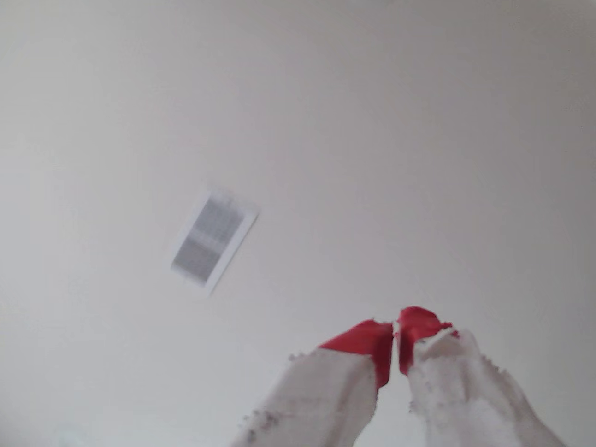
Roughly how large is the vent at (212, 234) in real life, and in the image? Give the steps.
Physical size ≈ 17.1 cm
Edge pixels: (187, 277), (234, 198)
Size in pixels = sqrt((234 - 187)^2 + (277 - 198)^2) = 92 px
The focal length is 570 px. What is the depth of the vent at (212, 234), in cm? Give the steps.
Depth = focal length * physical size / size in pixels = 570 * 17.1 / 92 = 105.9 cm
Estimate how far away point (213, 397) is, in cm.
100.5
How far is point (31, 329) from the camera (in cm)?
97.6
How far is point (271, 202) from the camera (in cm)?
101.4
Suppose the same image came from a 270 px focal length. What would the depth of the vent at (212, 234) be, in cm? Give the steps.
Depth = focal length * physical size / size in pixels = 270 * 17.1 / 92 = 50.2 cm
